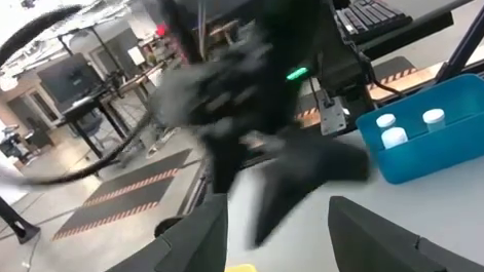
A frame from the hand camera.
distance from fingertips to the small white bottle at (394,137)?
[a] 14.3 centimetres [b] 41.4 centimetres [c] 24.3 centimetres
[b]
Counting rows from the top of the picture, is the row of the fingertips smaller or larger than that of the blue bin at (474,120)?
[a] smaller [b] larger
[b]
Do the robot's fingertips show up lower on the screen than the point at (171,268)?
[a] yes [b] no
[b]
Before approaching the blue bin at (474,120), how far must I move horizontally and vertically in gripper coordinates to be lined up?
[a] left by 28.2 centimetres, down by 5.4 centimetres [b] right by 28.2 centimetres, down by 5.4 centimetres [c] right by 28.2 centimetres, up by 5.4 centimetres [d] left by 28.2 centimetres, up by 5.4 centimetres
[b]
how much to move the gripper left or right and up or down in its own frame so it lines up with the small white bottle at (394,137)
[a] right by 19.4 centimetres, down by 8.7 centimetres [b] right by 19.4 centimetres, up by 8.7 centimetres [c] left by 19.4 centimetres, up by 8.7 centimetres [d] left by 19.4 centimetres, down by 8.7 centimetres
[a]
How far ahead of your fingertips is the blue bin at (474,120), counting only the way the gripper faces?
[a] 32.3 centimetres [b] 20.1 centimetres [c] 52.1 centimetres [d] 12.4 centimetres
[a]
